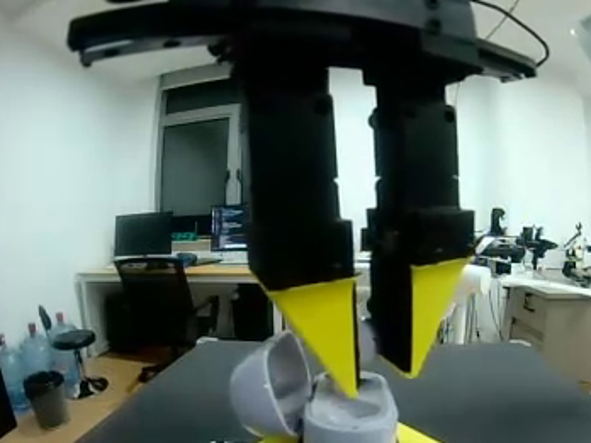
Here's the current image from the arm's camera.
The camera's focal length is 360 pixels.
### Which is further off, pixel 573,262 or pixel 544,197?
Pixel 544,197

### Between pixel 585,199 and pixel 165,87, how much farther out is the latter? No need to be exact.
Approx. 0.9 meters

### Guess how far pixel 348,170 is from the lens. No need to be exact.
Approx. 2.9 meters

